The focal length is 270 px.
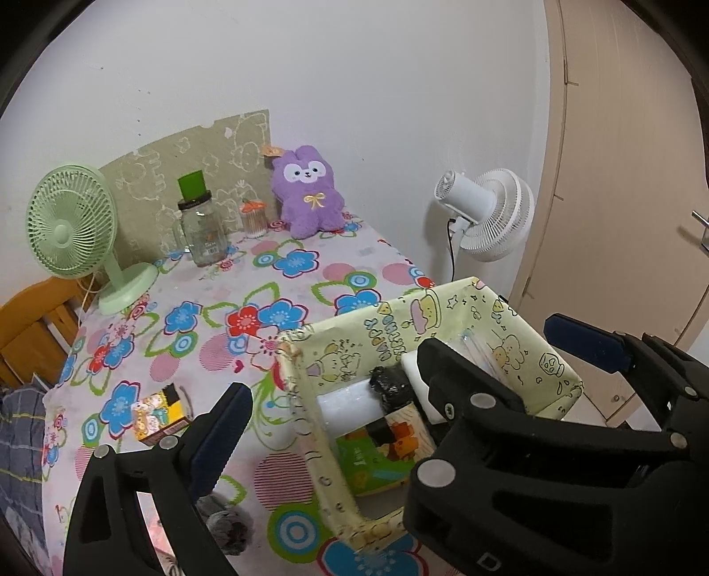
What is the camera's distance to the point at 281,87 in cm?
44.1

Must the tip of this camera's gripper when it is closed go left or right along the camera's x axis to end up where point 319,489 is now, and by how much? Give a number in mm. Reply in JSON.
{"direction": "left", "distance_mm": 19}

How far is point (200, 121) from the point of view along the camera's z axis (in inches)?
16.33

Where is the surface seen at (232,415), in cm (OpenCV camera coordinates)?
(-4.8, 4.0, 9.1)

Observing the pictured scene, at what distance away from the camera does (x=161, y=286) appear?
0.449 m

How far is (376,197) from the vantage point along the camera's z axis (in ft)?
2.367

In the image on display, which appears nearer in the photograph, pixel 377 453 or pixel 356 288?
pixel 377 453

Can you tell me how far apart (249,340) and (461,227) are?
0.624 metres

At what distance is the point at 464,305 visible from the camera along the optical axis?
10.32 inches

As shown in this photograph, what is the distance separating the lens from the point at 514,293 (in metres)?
1.257

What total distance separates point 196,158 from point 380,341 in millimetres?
574

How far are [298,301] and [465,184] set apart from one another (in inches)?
20.62

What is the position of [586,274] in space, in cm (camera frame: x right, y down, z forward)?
(91.6, -14.1, 80.0)

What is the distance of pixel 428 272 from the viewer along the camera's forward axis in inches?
39.01

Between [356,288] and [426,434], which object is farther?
[356,288]

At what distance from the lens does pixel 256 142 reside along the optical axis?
50.5 cm

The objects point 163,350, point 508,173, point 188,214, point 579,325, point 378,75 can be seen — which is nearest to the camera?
point 579,325

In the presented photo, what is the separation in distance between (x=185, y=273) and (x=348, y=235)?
352mm

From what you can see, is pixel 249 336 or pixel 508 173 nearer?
pixel 249 336

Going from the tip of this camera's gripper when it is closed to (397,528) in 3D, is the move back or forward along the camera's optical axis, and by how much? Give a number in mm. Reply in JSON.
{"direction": "back", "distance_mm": 31}

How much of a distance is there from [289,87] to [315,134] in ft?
0.467

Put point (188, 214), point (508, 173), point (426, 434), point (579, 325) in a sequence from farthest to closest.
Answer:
point (508, 173) > point (188, 214) > point (426, 434) > point (579, 325)

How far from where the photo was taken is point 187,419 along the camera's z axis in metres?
0.232

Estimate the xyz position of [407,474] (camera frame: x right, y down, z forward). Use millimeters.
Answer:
(36, 120, 171)

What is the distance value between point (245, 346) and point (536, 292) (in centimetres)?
127.8

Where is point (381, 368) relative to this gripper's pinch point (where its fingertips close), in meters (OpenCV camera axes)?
(0.021, 0.016, 0.103)

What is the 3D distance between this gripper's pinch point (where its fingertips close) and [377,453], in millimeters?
95
